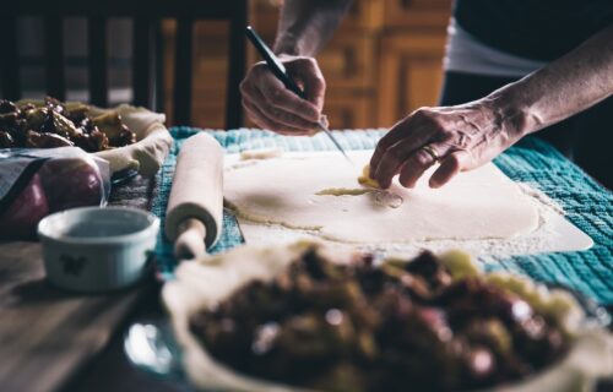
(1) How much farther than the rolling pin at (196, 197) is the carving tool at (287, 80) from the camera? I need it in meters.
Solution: around 0.30 m
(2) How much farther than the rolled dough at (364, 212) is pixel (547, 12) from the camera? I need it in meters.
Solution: around 0.34 m
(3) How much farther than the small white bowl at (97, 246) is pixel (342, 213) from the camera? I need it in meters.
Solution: around 0.25 m
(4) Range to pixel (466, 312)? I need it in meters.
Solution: around 0.93 m
